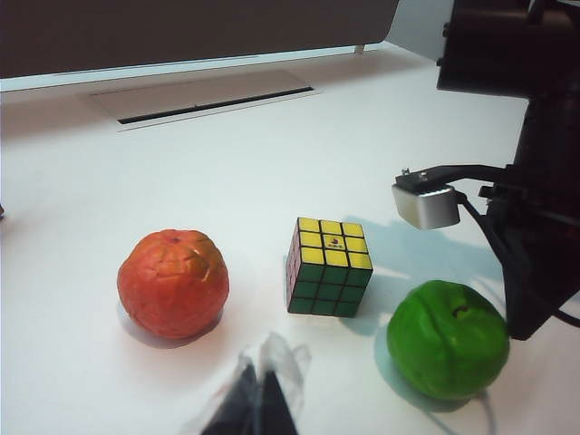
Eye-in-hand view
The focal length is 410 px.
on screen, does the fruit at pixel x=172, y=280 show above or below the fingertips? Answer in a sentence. In the shot, the fruit at pixel x=172, y=280 is above the fingertips.
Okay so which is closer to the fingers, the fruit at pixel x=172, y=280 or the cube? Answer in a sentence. When the fruit at pixel x=172, y=280 and the cube are compared by distance to the fingertips, the closer is the fruit.
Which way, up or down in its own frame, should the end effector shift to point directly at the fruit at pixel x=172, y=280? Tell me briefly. Go down.
